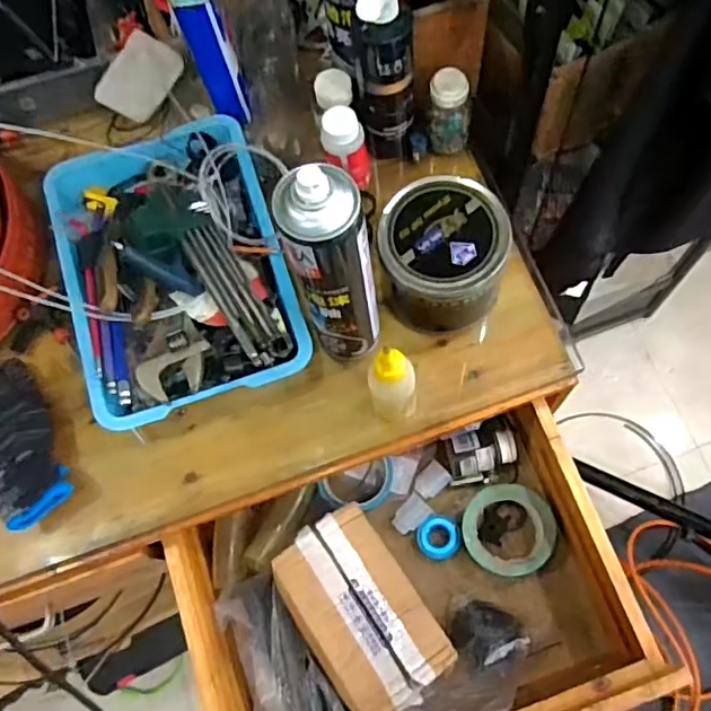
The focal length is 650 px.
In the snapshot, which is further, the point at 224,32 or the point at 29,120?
the point at 29,120

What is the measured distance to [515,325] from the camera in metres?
0.688

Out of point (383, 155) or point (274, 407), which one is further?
point (383, 155)

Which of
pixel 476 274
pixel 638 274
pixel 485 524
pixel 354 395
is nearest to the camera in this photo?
pixel 476 274

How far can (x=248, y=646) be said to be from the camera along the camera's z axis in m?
0.683

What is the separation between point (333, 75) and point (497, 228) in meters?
0.262

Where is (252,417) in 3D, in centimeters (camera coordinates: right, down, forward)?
(-10.6, 6.6, 68.1)

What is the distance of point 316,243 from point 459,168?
0.373 meters

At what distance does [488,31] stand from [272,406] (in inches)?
18.20

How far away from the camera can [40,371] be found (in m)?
0.728

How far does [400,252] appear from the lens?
62.1 centimetres

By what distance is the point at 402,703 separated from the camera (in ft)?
2.090

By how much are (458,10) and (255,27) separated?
25.9cm

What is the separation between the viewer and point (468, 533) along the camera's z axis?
0.732 metres

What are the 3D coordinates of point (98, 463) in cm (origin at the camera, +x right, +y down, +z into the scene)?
(-26.4, 11.4, 68.0)

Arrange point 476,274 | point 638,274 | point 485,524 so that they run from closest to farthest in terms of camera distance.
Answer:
point 476,274, point 485,524, point 638,274

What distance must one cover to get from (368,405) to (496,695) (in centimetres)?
34.4

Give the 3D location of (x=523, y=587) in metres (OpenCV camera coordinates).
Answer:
(0.201, 0.278, 0.745)

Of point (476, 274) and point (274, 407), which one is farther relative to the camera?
point (274, 407)

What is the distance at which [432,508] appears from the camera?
0.774m

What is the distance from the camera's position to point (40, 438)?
2.228 feet

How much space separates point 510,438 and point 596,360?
82.1 centimetres

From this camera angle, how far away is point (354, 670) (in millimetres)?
656
